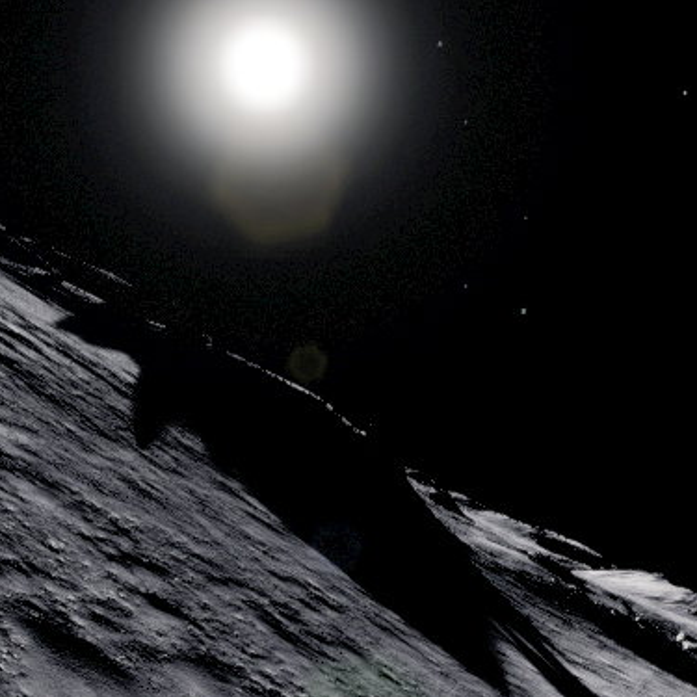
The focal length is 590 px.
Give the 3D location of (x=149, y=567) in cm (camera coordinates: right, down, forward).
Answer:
(-289, 321, 808)

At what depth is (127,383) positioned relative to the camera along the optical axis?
21.3m

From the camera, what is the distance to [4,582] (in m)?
5.68

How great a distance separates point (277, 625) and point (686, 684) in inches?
1606

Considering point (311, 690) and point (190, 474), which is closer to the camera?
point (311, 690)

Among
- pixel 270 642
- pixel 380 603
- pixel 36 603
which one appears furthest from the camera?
pixel 380 603

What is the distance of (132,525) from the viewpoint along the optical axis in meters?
9.22

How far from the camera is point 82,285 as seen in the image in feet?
153

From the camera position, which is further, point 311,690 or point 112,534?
point 112,534

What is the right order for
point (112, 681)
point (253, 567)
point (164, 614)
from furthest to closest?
point (253, 567), point (164, 614), point (112, 681)

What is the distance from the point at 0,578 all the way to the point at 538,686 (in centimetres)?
1503

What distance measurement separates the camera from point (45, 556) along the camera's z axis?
21.8ft

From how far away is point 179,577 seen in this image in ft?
27.5

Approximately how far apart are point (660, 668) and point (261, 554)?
131 feet

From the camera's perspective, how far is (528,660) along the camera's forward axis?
18.2m

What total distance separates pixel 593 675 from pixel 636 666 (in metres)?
14.4

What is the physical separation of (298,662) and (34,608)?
399cm

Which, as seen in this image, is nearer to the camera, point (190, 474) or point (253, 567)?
point (253, 567)

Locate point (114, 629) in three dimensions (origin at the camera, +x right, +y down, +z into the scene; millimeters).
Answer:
(-2602, 3127, 6049)

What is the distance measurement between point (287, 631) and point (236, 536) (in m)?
3.51

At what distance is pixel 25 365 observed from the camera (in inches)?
583

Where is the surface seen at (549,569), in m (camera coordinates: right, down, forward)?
(19.24, 21.64, 55.51)

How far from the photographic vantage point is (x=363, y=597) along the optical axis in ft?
44.4
